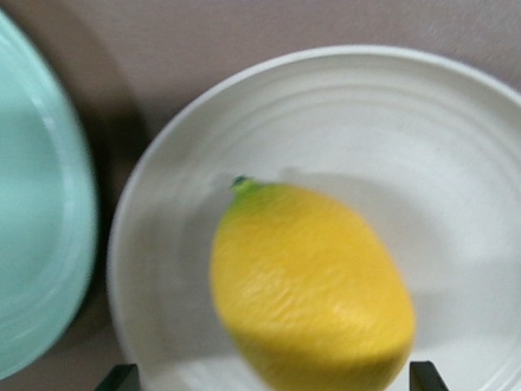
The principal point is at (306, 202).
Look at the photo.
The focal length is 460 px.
The lemon's position minus the fingertip position, in camera axes x right, y down, z forward, units of cm: what is it?
(1.3, -3.0, -1.4)
